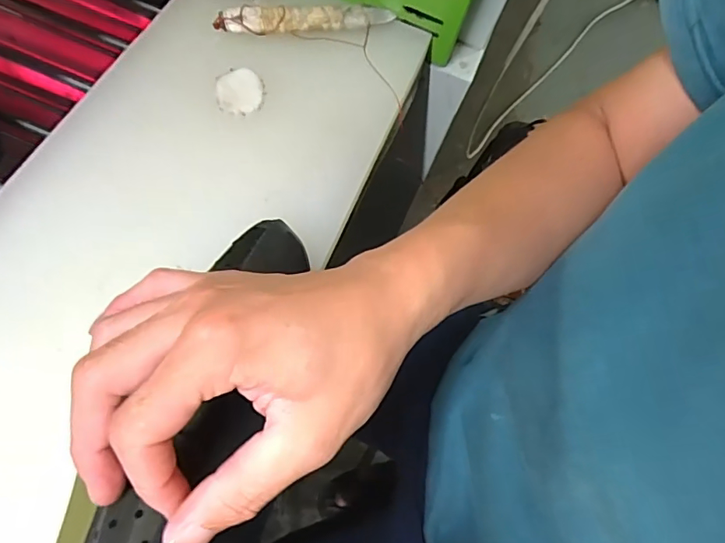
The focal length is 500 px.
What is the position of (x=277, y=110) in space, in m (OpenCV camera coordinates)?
(-0.074, -0.139, 0.428)

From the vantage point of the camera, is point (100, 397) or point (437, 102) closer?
point (100, 397)

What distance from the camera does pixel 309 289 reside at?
0.22m

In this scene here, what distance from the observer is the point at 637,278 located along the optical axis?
250 mm

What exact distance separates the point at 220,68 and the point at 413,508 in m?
0.41

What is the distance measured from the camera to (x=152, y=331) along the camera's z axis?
204 millimetres

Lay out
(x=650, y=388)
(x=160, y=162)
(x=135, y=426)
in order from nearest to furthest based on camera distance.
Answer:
(x=135, y=426) < (x=650, y=388) < (x=160, y=162)

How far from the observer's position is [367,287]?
223mm

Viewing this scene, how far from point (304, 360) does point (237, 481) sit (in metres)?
0.06

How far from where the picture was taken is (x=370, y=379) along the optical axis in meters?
0.21

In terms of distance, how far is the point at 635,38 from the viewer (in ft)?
5.67

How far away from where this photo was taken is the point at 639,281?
0.815ft

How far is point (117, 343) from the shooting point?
0.20m

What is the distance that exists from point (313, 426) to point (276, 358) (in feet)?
0.11

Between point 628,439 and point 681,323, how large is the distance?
0.06 meters

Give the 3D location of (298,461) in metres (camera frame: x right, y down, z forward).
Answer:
(-0.026, 0.077, 0.200)

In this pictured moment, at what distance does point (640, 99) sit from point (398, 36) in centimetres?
25.1

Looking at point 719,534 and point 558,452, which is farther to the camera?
point 558,452

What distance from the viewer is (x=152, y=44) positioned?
1.392 ft

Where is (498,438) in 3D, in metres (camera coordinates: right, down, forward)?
(0.090, 0.111, 0.335)

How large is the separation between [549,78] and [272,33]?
4.542 ft

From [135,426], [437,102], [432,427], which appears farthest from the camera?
[437,102]
